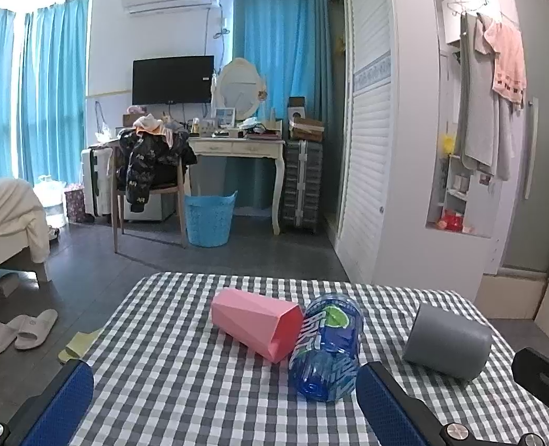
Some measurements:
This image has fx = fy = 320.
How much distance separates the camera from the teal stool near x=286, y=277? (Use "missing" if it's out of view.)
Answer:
missing
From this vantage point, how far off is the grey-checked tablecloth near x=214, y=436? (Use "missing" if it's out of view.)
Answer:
It's 0.2m away.
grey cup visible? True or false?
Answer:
True.
